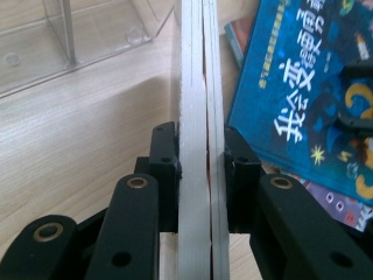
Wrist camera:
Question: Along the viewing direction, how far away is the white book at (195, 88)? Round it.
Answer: ~10 centimetres

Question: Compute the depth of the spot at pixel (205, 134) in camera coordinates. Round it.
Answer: ~9 centimetres

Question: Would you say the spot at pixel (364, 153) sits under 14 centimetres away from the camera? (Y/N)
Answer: N

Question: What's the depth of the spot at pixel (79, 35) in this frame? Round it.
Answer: ~21 centimetres

